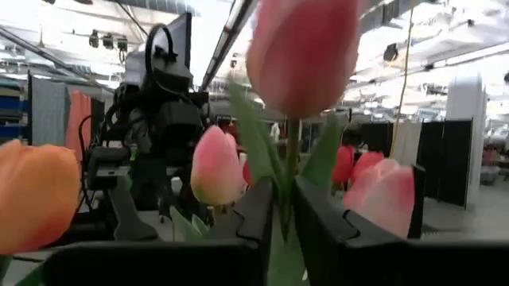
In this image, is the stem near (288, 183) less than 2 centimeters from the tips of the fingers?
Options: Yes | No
Yes
